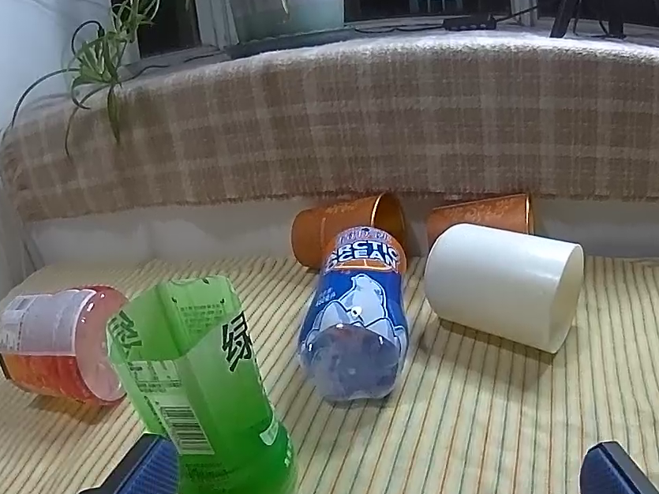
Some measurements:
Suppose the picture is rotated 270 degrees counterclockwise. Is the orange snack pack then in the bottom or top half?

Top

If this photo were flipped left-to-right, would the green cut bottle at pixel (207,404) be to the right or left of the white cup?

Right

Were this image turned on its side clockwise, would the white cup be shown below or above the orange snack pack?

Below

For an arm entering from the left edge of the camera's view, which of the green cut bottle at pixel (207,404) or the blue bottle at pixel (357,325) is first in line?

The green cut bottle

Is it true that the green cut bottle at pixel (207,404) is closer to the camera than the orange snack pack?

Yes

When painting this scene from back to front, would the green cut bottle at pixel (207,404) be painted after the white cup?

Yes

